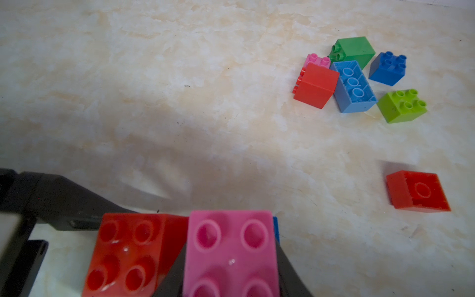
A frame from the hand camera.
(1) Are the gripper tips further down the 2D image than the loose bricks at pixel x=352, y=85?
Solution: yes
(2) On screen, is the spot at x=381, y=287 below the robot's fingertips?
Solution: yes
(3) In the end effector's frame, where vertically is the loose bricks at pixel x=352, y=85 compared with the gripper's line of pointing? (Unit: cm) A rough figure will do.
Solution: up: 6
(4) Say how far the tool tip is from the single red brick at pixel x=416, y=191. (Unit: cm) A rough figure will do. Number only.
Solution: 18
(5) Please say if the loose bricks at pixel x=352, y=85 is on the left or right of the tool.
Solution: right
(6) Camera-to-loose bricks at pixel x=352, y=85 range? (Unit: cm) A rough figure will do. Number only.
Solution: 21
